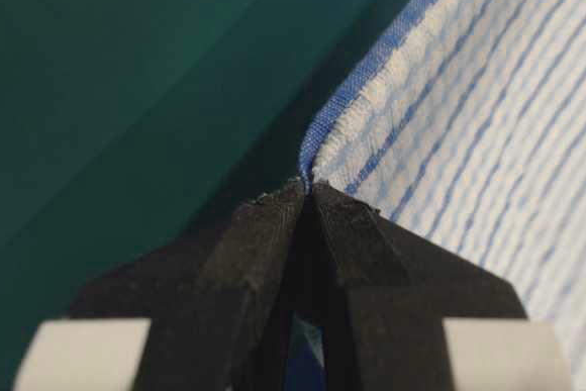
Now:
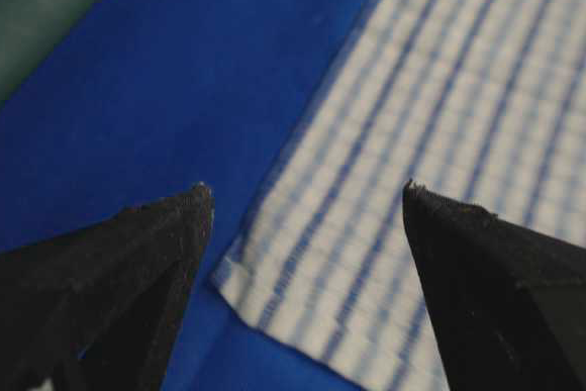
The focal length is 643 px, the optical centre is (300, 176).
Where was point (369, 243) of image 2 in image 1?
out of view
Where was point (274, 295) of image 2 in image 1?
out of view
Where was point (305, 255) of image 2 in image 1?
out of view
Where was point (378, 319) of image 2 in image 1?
out of view
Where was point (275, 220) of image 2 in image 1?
out of view
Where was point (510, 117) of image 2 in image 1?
out of view
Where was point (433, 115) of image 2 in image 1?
out of view
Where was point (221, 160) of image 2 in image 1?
out of view
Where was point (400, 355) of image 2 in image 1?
out of view
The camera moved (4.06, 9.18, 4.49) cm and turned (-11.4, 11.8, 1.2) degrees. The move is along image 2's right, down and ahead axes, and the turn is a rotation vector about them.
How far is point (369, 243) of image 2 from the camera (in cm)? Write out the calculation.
Match in image 1: out of view, so can't triangulate
Depth ≈ 28.0 cm
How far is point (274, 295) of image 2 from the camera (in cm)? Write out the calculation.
Match in image 1: out of view, so can't triangulate
Depth ≈ 27.0 cm
